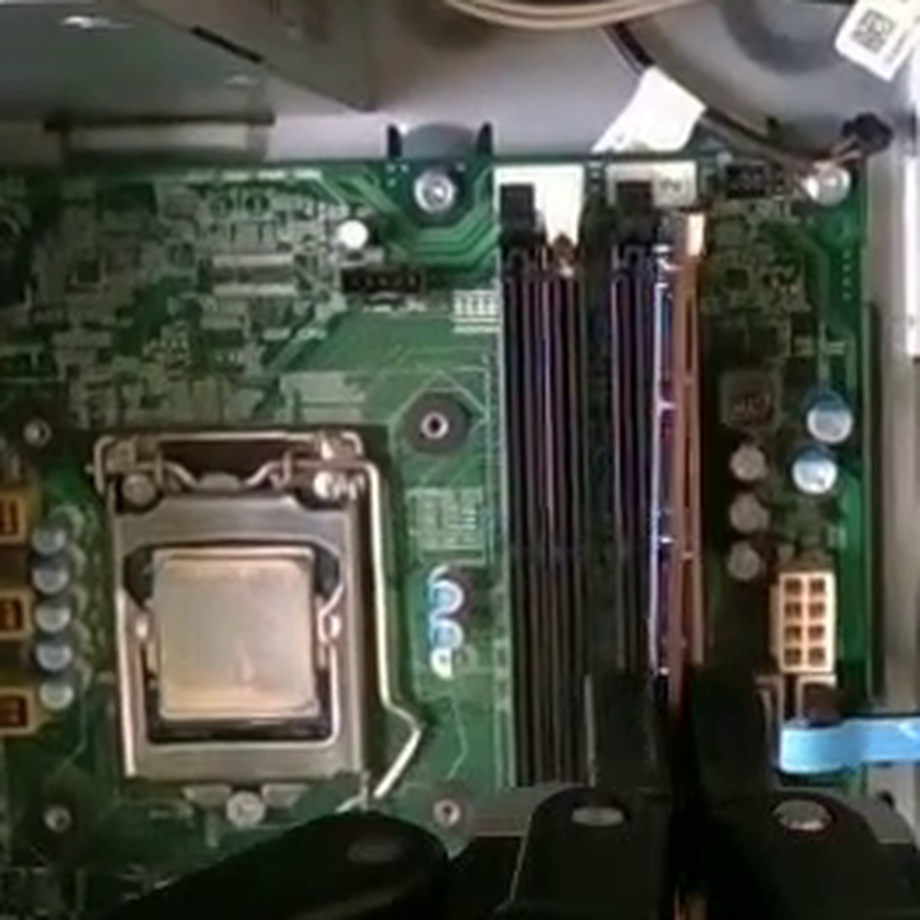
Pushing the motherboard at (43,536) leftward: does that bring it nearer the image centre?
no

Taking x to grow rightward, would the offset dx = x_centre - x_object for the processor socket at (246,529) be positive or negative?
positive

